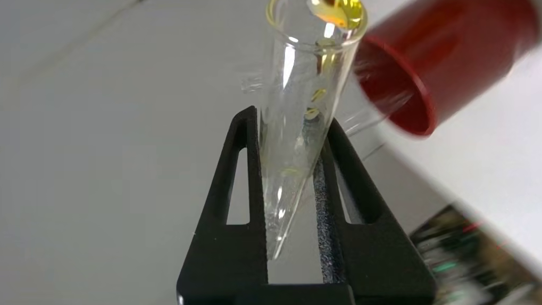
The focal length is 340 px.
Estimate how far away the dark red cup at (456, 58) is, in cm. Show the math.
True size ≈ 7.2 cm
Edge pixels: (412, 1), (483, 92)
Size in the image = √((483 − 412)² + (92 − 1)²) = 115 px
Distance = focal length × true size ÷ size in the image = 340 × 7.2 ÷ 115 = 21.3 cm
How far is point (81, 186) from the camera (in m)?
0.413
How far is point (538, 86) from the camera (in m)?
0.236
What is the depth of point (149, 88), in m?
0.384
